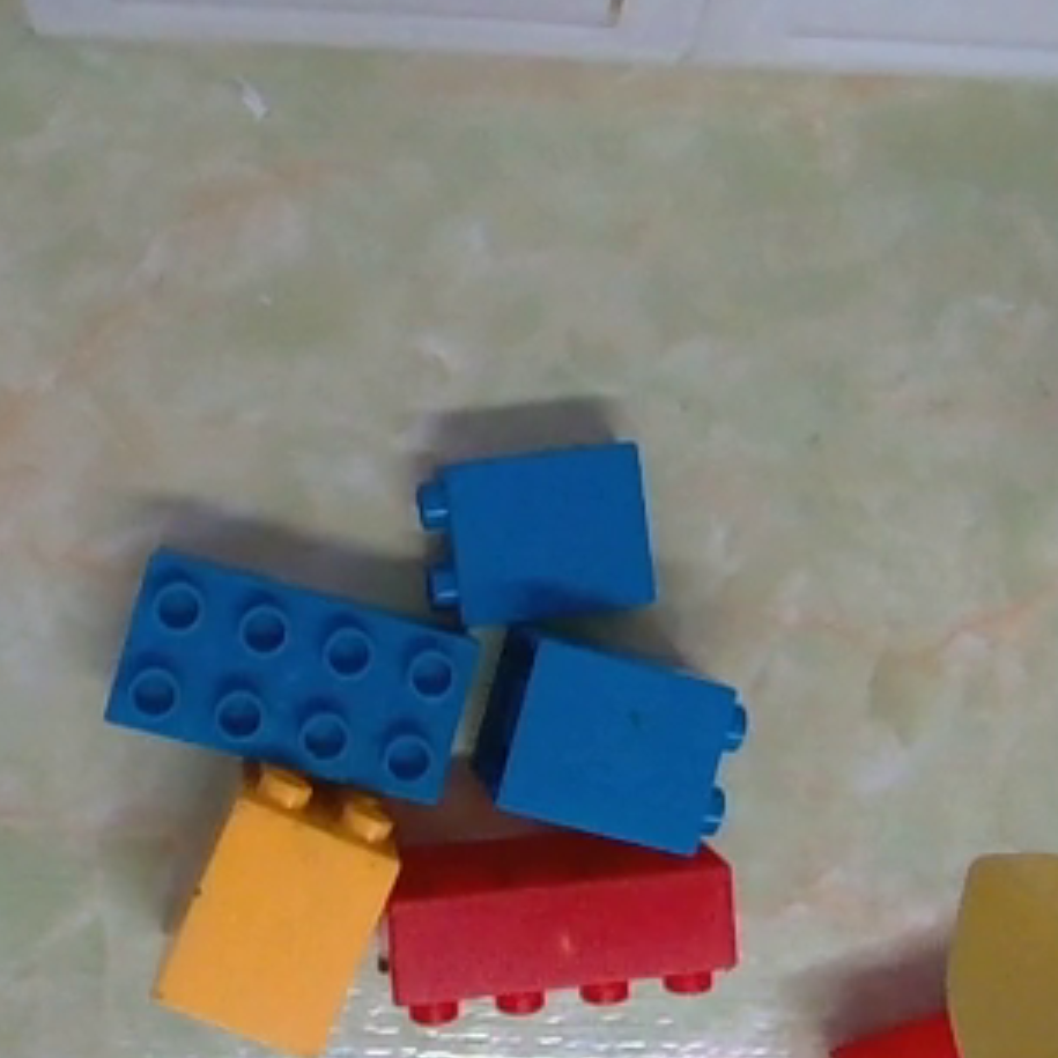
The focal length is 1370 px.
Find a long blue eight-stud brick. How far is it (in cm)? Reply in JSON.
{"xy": [334, 688], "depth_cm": 25.3}
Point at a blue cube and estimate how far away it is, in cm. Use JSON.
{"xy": [549, 539], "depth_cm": 26.3}
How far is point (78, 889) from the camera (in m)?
0.266
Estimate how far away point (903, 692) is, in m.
0.287
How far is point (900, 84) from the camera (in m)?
0.290
